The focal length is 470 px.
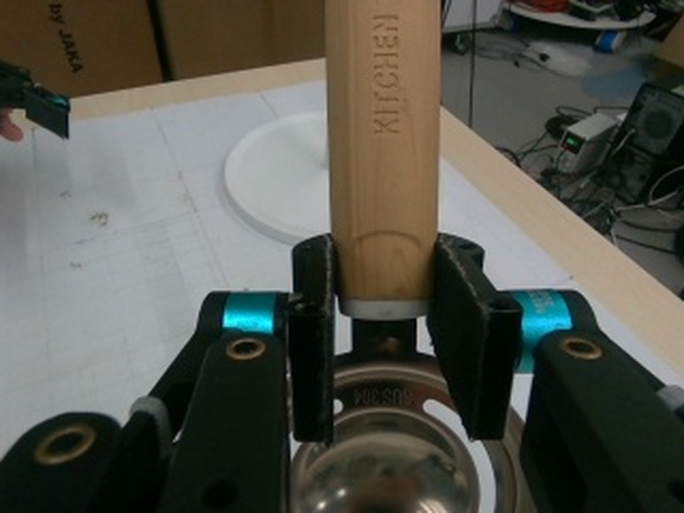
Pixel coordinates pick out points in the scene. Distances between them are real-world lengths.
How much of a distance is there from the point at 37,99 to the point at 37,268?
0.421 feet

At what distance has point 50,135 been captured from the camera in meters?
0.483

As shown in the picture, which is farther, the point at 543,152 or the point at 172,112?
the point at 543,152

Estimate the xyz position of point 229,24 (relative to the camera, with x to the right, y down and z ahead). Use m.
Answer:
(-0.421, -0.870, 1.728)

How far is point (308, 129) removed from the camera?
498 millimetres

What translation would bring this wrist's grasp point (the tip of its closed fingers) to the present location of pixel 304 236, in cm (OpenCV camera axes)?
(-3.8, -2.3, 26.5)

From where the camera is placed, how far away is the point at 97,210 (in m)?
0.403

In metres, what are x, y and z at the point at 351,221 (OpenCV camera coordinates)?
(0.002, -0.008, 0.100)

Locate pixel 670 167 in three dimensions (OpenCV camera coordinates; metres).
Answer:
(1.013, -0.274, 1.439)

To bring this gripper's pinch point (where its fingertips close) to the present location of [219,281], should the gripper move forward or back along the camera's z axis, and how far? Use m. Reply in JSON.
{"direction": "forward", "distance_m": 0.242}

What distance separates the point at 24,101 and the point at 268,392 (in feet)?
1.307

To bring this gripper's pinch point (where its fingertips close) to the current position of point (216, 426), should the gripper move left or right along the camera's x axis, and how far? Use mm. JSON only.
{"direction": "left", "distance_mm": 21}

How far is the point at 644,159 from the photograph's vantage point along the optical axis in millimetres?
1442

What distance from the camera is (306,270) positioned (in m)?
0.090

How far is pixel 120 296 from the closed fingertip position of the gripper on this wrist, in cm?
28.5

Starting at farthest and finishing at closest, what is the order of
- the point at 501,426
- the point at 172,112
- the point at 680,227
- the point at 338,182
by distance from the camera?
the point at 680,227
the point at 172,112
the point at 338,182
the point at 501,426

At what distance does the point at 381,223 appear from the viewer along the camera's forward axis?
9.9cm

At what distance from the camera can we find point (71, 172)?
0.440 meters

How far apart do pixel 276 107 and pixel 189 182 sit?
6.53 inches

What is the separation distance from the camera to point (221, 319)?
7.8cm

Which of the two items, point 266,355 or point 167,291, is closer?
point 266,355

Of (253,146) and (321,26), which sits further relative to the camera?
(321,26)

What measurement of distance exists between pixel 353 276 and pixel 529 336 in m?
0.040

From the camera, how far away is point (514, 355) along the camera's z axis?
0.075 m

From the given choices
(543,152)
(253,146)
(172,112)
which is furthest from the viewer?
(543,152)

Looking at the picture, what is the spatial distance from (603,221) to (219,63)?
1.498 meters

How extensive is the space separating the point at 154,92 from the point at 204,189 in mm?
242
